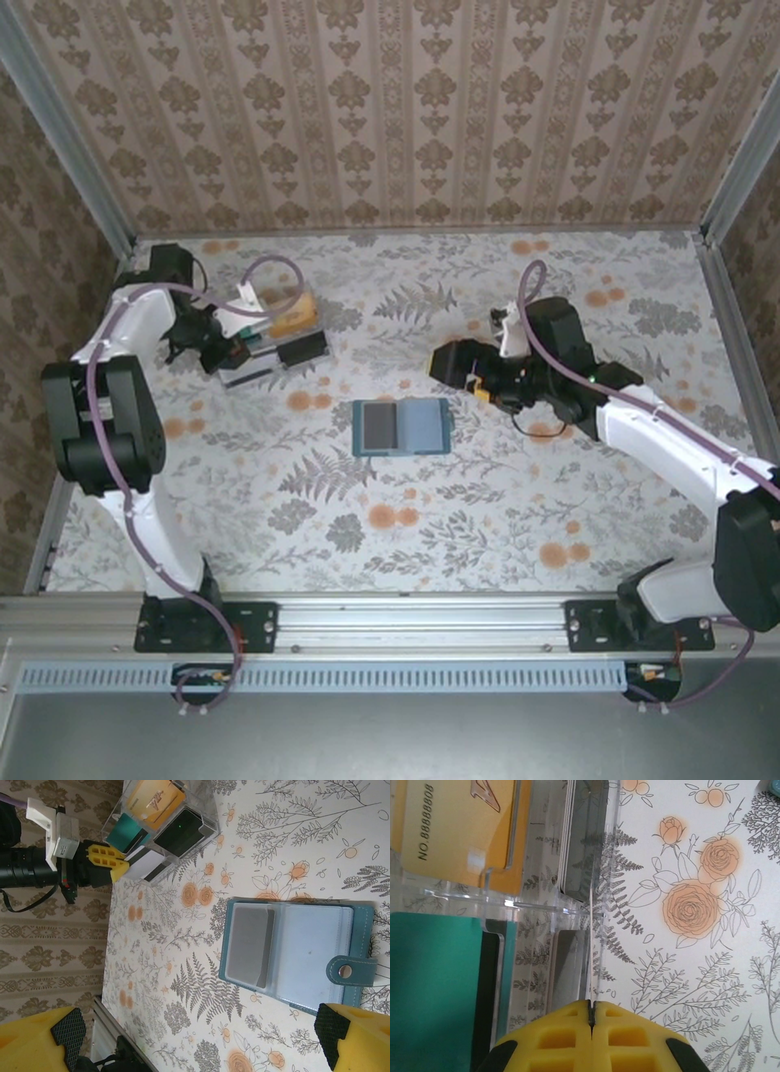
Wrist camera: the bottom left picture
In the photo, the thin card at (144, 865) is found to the left of the gripper.
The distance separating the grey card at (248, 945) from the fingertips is 19.0 centimetres.
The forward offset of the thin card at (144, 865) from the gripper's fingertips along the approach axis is 34.0 centimetres.
